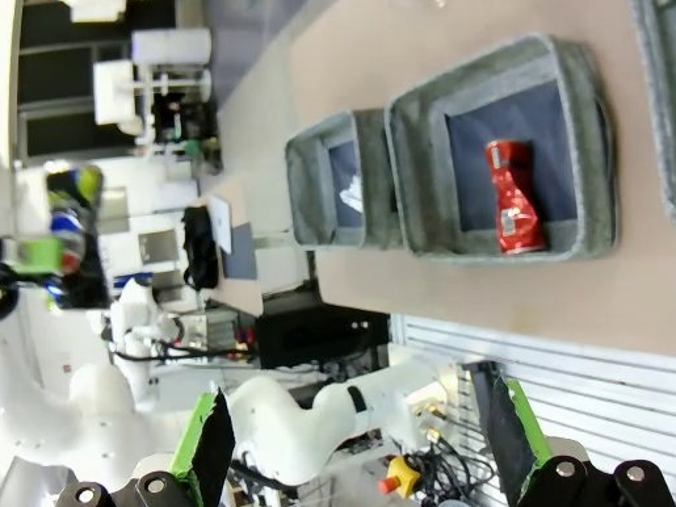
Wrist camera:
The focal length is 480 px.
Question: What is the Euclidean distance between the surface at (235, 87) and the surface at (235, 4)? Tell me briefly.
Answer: The surface at (235, 87) and the surface at (235, 4) sit about 0.83 m from each other.

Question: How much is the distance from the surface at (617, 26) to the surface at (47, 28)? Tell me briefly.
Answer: distance from the surface at (617, 26) to the surface at (47, 28) is roughly 6.85 m

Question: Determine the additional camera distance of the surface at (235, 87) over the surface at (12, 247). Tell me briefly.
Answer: The front-to-back separation from the surface at (12, 247) back to the surface at (235, 87) is 4.09 m.

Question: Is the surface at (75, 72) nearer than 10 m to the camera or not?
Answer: Yes.

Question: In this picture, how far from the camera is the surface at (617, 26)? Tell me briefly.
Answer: Seen from the camera, the surface at (617, 26) lies at a depth of 0.39 m.

